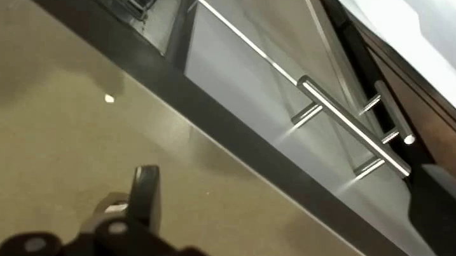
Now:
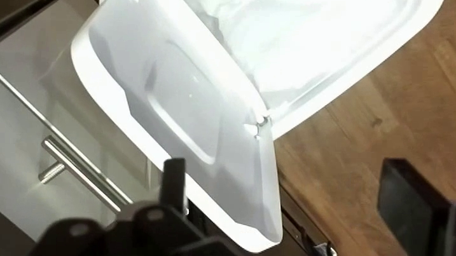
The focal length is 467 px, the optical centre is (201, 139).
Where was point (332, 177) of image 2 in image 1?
out of view
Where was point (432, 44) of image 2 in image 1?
out of view
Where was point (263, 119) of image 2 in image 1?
out of view
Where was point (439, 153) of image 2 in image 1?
out of view
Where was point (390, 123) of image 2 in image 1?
out of view
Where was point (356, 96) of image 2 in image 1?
out of view
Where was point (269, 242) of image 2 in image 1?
out of view
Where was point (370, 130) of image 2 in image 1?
out of view
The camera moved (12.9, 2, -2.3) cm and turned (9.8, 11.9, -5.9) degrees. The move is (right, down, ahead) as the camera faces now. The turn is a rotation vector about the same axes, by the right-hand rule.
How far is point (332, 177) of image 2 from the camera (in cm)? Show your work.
Match in image 1: out of view, so can't triangulate
Depth by eye ~ 138.6 cm
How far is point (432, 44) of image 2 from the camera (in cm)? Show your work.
Match in image 1: out of view, so can't triangulate
Depth by eye ~ 123.8 cm
